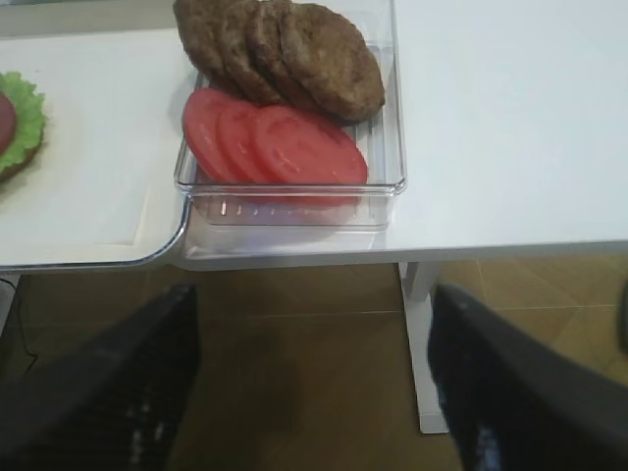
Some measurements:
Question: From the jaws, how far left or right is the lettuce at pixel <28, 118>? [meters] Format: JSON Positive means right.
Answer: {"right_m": -0.202}

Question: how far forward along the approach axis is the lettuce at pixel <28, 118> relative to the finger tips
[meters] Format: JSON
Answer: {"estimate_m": 0.241}

